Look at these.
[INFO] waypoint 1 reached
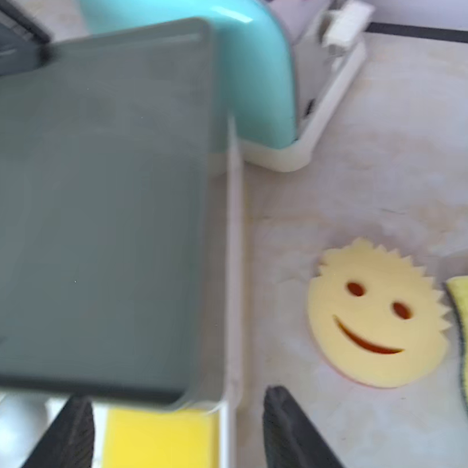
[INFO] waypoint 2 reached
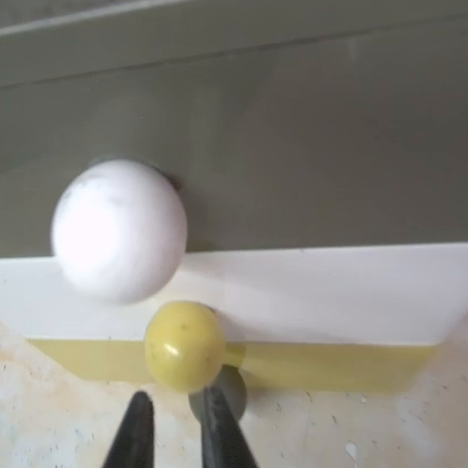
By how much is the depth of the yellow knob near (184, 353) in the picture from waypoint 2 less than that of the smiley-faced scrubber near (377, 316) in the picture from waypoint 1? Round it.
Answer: 18 cm.
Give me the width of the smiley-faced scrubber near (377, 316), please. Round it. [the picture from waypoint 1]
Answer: Roughly 10 cm.
